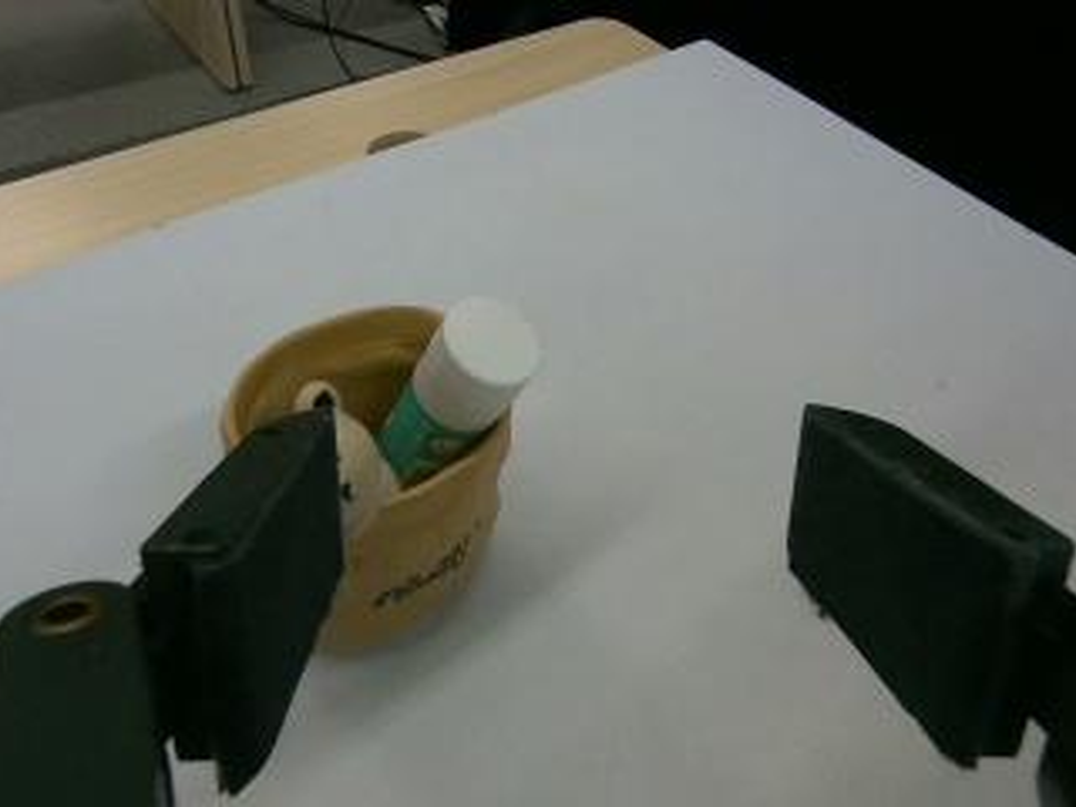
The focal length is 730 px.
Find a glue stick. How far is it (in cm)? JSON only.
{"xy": [472, 371], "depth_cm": 16.9}
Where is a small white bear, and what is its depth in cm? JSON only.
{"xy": [371, 485], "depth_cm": 16.4}
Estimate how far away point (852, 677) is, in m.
0.242
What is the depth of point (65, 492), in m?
0.253
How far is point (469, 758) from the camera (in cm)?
21.4
